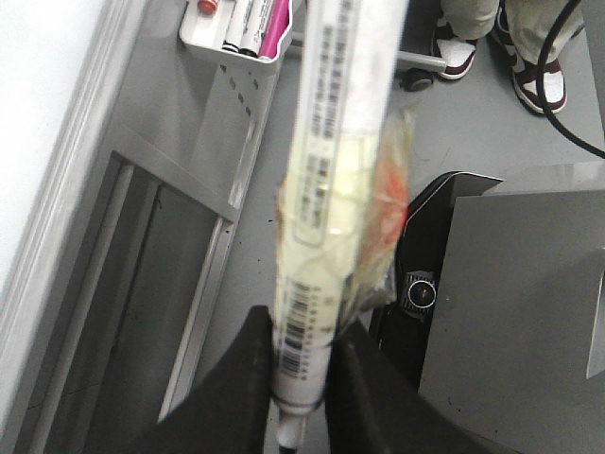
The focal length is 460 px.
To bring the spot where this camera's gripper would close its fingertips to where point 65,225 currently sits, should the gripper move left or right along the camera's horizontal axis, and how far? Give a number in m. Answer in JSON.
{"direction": "left", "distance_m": 0.113}

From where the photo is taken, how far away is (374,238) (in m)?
0.100

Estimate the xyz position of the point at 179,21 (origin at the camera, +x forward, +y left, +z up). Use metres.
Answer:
(0.381, 0.100, 0.151)

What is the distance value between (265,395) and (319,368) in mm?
20

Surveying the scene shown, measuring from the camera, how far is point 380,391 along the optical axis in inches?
3.07

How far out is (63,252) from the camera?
22.6 cm

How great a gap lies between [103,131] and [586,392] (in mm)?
480

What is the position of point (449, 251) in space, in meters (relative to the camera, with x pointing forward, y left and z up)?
(0.819, -0.256, -0.075)

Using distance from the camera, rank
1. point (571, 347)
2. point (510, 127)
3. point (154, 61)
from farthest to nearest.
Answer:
point (510, 127), point (571, 347), point (154, 61)

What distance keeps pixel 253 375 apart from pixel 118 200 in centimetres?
28.7

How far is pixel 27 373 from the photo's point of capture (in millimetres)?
221

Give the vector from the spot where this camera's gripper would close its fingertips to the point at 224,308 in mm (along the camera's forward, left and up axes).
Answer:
(936, 177, -194)

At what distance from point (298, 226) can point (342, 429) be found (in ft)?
0.130

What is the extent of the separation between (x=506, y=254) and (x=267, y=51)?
436mm

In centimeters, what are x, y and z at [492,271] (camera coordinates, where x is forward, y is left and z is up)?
(66.0, -26.6, -9.0)

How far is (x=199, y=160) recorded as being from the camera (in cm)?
49.1

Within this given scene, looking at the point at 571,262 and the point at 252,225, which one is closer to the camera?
the point at 571,262

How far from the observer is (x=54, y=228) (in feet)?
0.728

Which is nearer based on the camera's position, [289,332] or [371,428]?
[371,428]

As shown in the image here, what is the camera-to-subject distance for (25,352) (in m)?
0.216

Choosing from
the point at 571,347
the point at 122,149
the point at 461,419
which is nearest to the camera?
the point at 122,149

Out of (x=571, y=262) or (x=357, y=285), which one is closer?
(x=357, y=285)

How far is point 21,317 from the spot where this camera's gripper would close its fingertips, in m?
0.163

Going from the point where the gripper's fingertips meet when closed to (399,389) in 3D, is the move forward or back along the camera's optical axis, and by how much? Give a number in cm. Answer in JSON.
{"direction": "back", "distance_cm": 3.7}

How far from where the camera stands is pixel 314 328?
94 mm

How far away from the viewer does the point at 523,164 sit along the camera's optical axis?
105.0 cm

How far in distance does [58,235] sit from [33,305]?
1.32 inches
